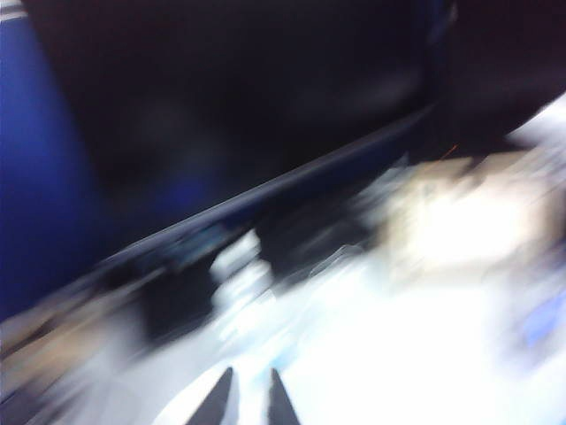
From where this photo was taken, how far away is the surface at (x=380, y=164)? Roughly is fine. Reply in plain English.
The camera is 951 millimeters from the surface at (x=380, y=164).
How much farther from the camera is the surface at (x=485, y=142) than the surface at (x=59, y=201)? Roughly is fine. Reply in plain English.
166 millimeters, approximately.
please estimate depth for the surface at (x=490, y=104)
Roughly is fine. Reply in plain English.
Estimated at 790 millimeters.
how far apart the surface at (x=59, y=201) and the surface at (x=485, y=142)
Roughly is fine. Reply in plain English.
Just about 810 millimeters.
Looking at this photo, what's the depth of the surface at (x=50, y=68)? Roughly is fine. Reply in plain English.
Approximately 426 millimeters.
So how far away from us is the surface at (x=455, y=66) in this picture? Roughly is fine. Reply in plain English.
Roughly 742 millimeters from the viewpoint.
